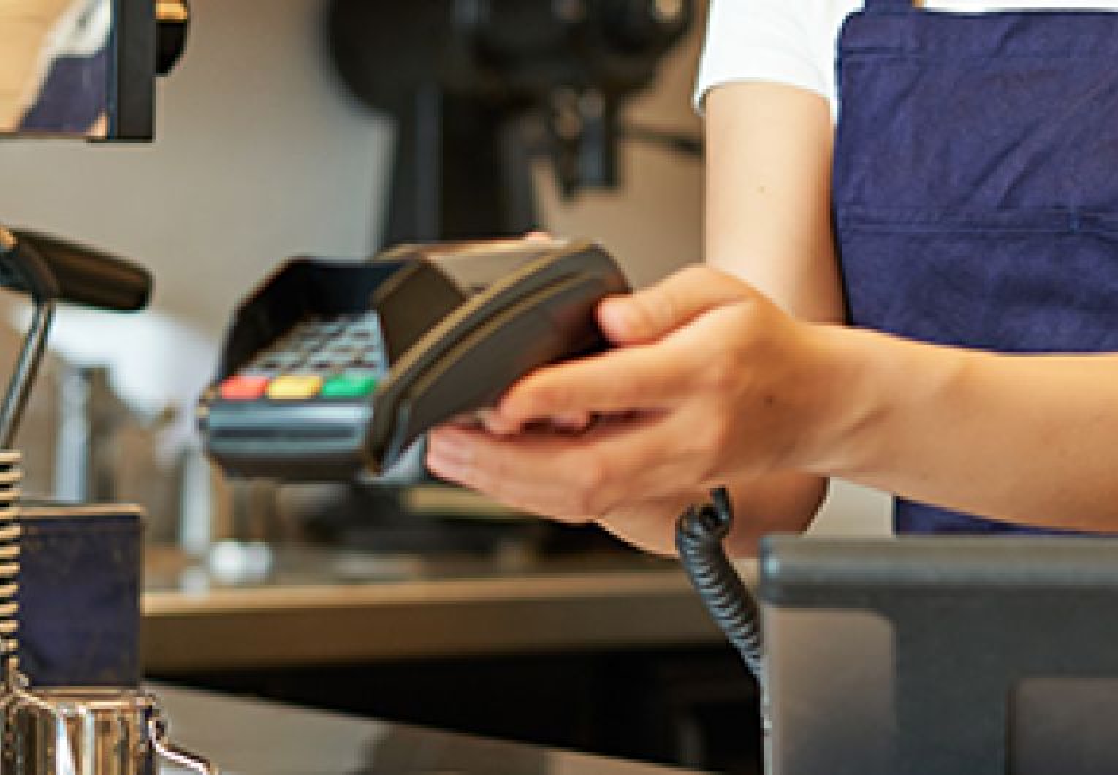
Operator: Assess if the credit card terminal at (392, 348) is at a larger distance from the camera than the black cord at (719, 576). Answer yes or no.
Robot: no
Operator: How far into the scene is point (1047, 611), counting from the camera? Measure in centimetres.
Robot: About 96.5 centimetres.
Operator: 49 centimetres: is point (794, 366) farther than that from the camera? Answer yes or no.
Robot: yes
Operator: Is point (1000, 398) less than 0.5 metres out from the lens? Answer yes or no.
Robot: no
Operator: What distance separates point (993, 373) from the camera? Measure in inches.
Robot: Point (993, 373) sits about 44.3 inches away.
